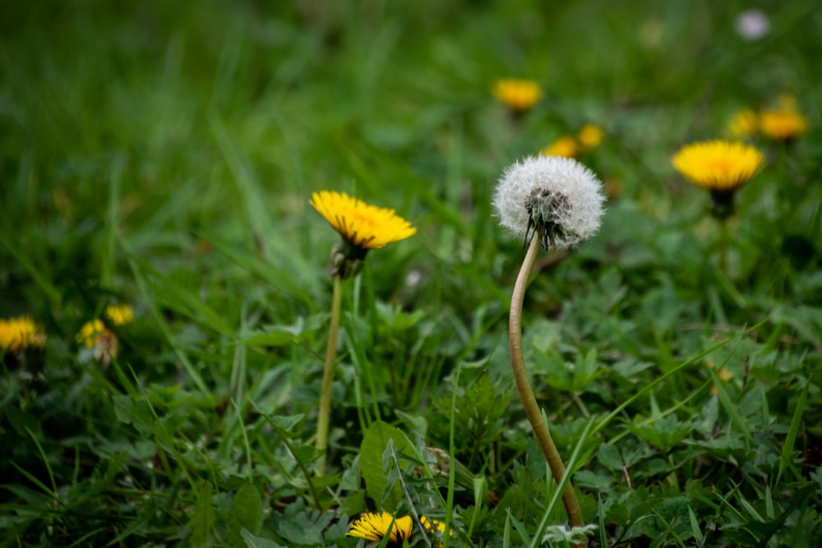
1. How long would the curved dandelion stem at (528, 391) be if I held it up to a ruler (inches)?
4.1 inches
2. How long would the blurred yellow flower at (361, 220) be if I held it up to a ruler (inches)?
1.7 inches
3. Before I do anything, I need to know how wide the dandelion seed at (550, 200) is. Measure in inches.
1.5 inches
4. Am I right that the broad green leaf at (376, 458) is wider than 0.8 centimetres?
Yes
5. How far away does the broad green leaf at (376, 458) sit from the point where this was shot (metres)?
0.355 metres
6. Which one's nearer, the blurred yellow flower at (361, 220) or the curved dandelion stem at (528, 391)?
The curved dandelion stem
